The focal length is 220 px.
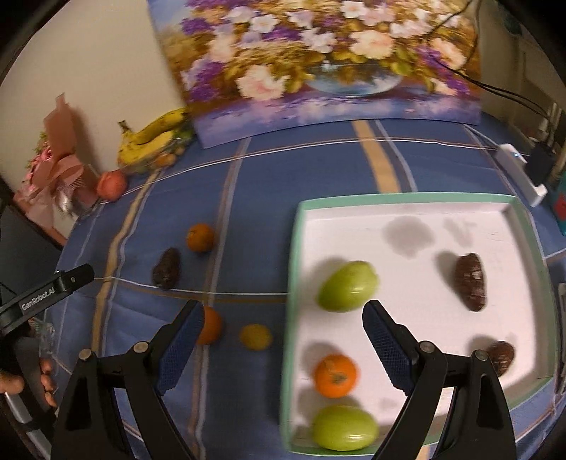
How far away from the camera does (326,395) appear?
0.13 meters

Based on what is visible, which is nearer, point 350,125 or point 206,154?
point 350,125

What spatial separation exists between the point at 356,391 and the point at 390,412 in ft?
0.13

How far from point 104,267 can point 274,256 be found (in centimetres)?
32.9

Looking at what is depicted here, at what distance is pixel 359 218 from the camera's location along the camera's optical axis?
222 mm

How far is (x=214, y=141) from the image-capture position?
15.05 inches

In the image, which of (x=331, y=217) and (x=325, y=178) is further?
(x=325, y=178)

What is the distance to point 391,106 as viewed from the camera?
0.29 metres

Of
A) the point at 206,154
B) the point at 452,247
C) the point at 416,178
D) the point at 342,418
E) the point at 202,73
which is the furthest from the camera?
the point at 206,154

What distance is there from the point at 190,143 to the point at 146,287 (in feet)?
1.13

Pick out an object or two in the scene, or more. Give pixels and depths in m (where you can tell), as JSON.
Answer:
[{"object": "white tray", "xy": [296, 247], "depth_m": 0.196}, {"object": "power strip", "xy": [520, 173]}, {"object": "small yellow fruit", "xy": [255, 336], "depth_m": 0.172}, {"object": "dark avocado", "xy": [166, 271], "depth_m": 0.225}]

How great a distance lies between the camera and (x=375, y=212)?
216 millimetres

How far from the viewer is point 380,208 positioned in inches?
8.31

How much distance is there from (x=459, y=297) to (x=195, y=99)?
19.21 inches

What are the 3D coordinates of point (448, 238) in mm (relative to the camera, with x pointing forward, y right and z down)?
(183, 179, -5)

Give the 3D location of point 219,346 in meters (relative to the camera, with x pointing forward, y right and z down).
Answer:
(0.192, -0.062, 0.104)

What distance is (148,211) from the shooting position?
336 mm

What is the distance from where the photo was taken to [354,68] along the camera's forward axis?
25.4 cm
